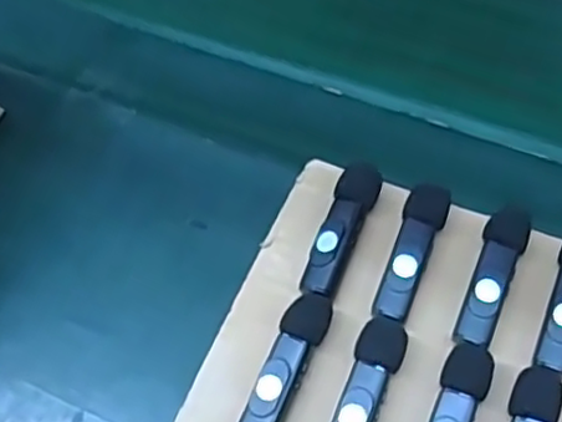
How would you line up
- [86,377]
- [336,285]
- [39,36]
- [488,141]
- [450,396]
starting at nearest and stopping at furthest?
1. [450,396]
2. [336,285]
3. [86,377]
4. [488,141]
5. [39,36]

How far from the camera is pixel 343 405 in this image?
0.983ft

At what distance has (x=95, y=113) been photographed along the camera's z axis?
0.436 metres

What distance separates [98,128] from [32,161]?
3.8cm

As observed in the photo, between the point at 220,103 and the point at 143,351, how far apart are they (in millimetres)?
143

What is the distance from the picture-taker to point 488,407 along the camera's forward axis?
0.296 meters

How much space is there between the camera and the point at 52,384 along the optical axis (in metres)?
0.367

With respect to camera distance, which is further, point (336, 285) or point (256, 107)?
point (256, 107)

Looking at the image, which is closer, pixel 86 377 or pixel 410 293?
pixel 410 293

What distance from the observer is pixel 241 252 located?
1.248ft

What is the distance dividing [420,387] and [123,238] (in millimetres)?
171

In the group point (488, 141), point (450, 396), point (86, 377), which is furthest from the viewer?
point (488, 141)

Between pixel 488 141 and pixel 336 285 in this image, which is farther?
pixel 488 141

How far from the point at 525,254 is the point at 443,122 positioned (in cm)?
11.2

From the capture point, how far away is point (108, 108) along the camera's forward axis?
1.429 feet

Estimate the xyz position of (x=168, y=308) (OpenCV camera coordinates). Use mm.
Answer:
(-53, 46, 375)

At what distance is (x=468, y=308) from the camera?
31.4cm

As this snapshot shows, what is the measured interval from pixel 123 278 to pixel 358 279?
4.75 inches

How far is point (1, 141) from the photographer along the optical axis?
0.435 meters

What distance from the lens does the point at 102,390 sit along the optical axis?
0.363 metres

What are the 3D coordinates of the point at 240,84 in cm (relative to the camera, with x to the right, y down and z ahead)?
(-2.2, -7.1, 44.2)

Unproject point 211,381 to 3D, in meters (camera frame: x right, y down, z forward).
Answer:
(-0.029, 0.071, 0.328)

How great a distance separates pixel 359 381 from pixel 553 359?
7.7 cm
